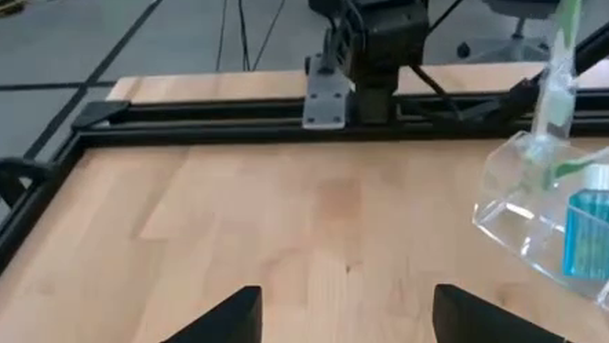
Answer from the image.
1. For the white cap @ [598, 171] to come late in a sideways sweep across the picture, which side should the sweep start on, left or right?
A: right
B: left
B: left
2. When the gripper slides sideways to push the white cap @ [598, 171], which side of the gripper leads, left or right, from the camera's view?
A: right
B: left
A: right
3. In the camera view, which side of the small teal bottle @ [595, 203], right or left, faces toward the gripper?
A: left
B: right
A: left
